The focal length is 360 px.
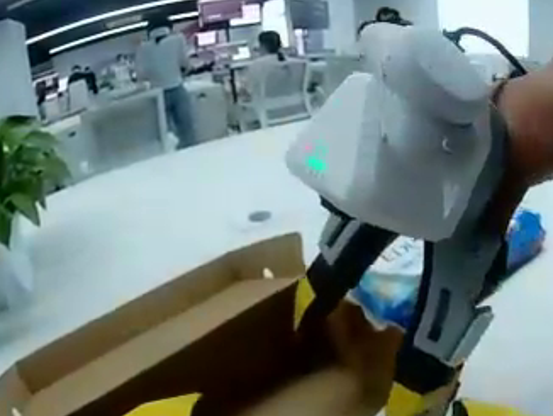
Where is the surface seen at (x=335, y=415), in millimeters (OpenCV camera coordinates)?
(45, 168, 257)

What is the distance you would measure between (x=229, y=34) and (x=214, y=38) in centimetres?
22.0

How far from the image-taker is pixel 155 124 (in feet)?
5.87

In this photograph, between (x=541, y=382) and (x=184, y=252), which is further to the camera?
(x=184, y=252)

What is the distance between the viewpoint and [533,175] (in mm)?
133

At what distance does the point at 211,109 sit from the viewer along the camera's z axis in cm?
314.7

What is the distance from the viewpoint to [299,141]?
14.6cm

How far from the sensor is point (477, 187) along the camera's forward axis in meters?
0.13

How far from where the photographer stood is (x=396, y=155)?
0.374ft

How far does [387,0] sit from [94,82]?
5.31 metres

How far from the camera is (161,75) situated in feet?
8.56

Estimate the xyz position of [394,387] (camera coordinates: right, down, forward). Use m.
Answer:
(0.061, 0.094, 0.166)

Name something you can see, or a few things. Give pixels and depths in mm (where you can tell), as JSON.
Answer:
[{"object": "table", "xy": [119, 223], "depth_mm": 672}, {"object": "blue-and-white soft packet", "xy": [394, 279], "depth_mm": 327}, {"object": "brown cardboard shoe box", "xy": [128, 350]}]

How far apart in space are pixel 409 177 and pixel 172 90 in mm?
2930

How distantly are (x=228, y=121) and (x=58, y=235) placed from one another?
9.110ft

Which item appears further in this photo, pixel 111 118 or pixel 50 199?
pixel 111 118

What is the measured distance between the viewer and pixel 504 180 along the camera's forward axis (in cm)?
13.5

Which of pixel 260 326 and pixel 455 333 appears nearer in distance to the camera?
pixel 455 333
